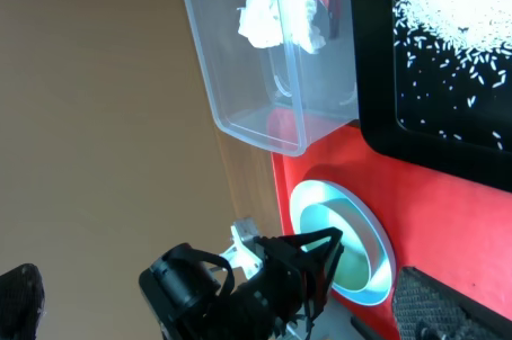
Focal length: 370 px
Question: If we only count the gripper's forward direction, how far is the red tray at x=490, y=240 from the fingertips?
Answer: 18.9 cm along the approach axis.

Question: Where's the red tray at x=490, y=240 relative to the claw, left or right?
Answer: Right!

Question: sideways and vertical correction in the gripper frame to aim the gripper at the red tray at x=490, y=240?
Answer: Go 24.1 cm right and 13.7 cm down.

